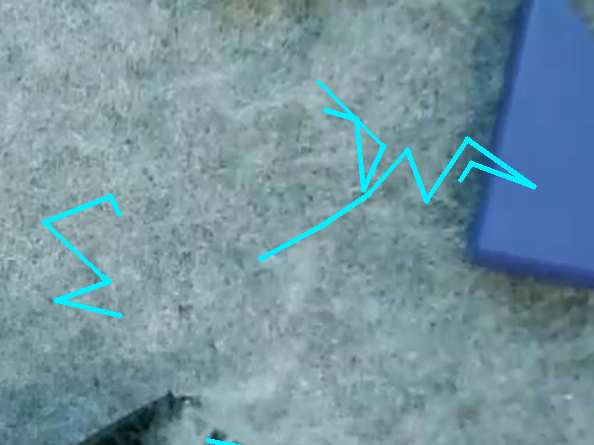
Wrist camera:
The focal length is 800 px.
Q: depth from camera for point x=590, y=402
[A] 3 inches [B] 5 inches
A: B
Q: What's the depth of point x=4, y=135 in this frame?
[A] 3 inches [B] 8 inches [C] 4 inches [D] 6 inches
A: D
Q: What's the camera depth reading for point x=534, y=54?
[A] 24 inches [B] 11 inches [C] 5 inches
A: C
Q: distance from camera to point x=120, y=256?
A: 5 inches
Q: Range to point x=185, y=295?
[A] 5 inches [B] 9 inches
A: A
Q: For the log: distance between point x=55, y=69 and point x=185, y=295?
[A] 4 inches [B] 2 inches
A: B
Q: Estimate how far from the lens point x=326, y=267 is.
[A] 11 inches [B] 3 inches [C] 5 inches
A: C
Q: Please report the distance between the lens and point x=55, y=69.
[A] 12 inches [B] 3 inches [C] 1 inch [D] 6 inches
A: D
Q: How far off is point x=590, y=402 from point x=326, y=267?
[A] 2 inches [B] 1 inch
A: A
